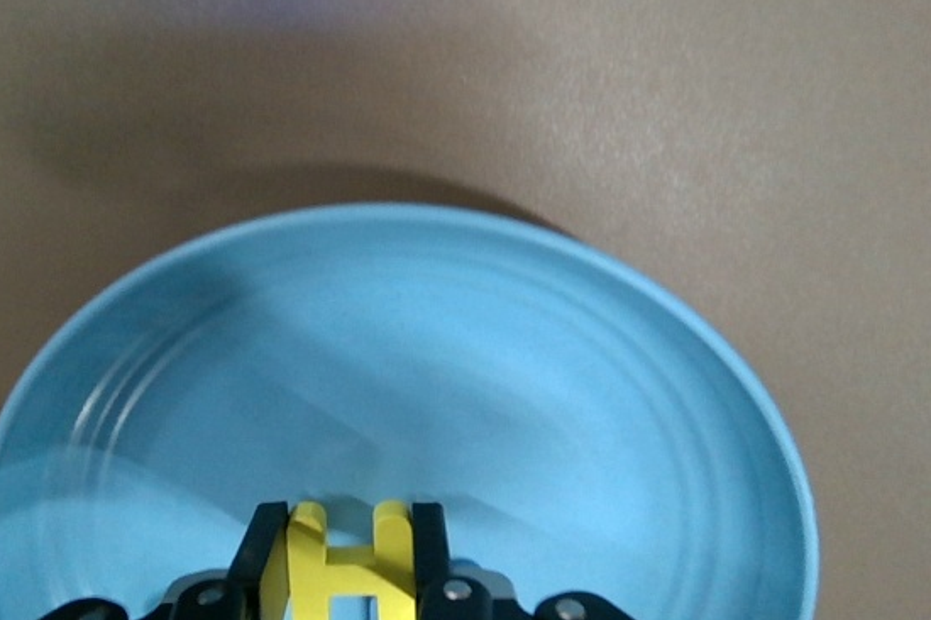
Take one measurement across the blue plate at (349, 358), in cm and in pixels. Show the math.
True size ≈ 17.1 cm
Opposite edges: (5, 407), (802, 469)
Size in the image = √((802 − 5)² + (469 − 407)²) = 799 px
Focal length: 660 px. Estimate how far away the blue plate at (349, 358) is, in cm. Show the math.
Distance from the camera = focal length × true size ÷ size in the image = 660 × 17.1 ÷ 799 = 14.1 cm
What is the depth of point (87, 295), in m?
0.156
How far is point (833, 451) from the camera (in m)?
0.164
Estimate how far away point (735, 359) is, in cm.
13.1
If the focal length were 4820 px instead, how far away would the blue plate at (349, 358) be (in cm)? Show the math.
Distance from the camera = focal length × true size ÷ size in the image = 4820 × 17.1 ÷ 799 = 103.2 cm
